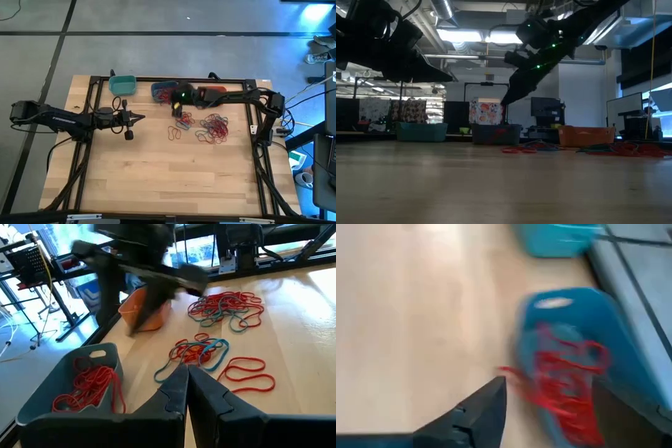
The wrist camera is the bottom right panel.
Looking down from my wrist, is the slate blue basket at (583,365) off to my left? no
camera to the slate blue basket at (583,365) distance pls
Roughly is fine. 0.26 m
